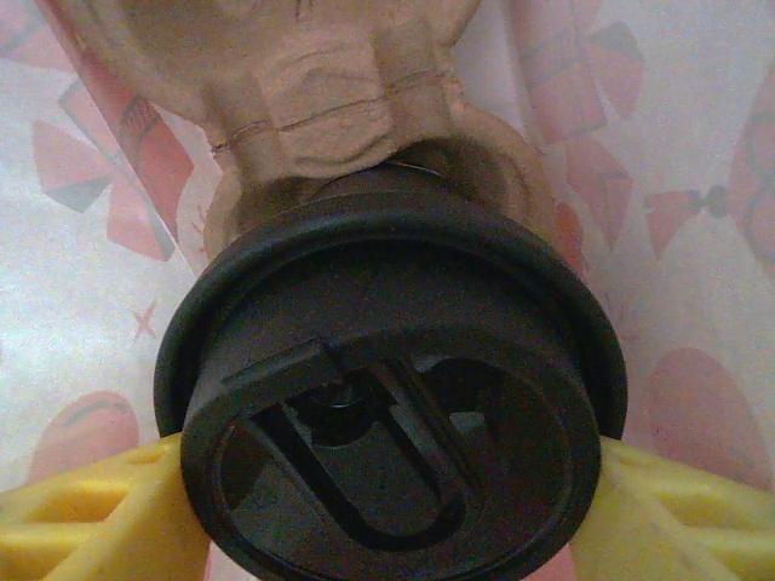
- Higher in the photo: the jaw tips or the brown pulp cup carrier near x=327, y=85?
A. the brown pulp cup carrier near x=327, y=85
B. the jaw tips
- A.
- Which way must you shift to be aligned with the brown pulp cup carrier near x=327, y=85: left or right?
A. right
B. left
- B.
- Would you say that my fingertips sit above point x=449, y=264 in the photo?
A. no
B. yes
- A.
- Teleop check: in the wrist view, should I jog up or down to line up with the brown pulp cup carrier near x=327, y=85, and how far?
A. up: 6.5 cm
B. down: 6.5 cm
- A.
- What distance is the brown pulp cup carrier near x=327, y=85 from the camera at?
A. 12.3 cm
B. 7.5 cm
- A.
